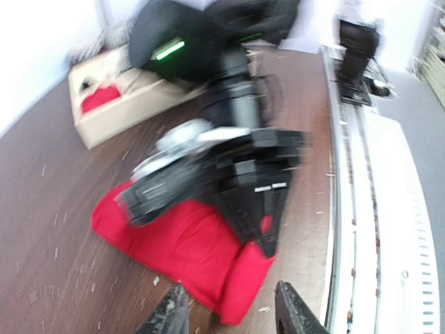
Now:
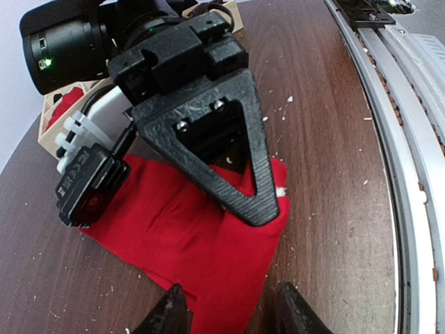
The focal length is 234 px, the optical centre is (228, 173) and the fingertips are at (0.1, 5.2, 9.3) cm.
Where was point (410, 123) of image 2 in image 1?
[356, 183]
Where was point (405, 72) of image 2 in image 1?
[366, 145]
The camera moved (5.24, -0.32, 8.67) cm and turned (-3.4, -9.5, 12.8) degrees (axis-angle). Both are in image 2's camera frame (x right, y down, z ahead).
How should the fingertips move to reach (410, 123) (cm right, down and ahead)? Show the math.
Match in image 1: (356, 183)
Lens distortion: too large to triangulate
Depth by eye ≈ 14.0 cm
Right of the camera ≈ 14.0 cm
Down from the camera ≈ -3.8 cm
From the fingertips = (right, down, depth) - fingertips = (14.0, -3.8, 14.0) - (0.1, 5.2, 9.3) = (13.9, -9.0, 4.7) cm
Between the fingers? no
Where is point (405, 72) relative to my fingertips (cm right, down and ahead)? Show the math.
Match in image 1: (366, 145)
Lens distortion: too large to triangulate
Depth by eye ≈ 17.2 cm
Right of the camera ≈ 17.6 cm
Down from the camera ≈ -10.1 cm
From the fingertips = (right, down, depth) - fingertips = (17.6, -10.1, 17.2) - (0.1, 5.2, 9.3) = (17.5, -15.3, 7.9) cm
Between the fingers? no
